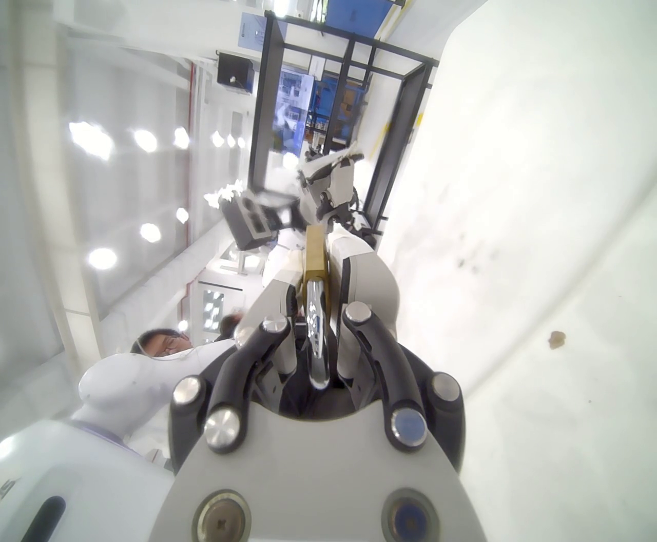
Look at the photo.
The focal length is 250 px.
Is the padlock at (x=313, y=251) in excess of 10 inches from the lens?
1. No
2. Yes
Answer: 1. No
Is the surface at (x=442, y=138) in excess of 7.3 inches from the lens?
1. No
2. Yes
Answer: 2. Yes
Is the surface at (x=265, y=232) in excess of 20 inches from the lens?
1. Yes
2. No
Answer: 2. No
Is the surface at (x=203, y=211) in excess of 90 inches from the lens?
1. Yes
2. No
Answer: 1. Yes
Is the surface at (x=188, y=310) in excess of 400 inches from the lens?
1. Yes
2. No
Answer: 2. No
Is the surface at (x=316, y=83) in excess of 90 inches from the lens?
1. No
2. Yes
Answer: 2. Yes
